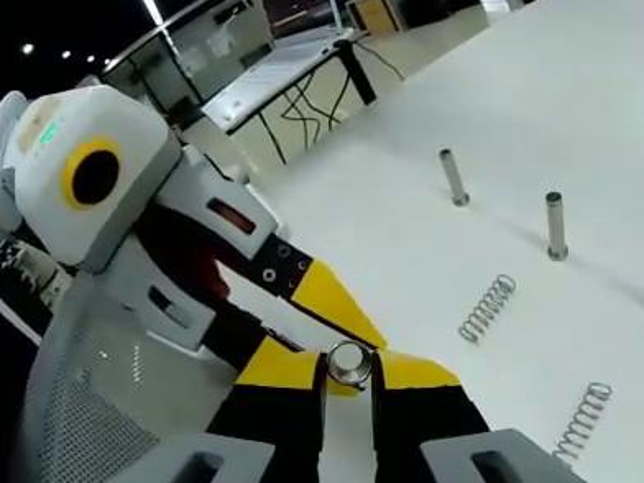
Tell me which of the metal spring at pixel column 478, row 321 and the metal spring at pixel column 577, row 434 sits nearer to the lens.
metal spring at pixel column 577, row 434
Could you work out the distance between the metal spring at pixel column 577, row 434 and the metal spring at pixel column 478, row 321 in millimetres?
111
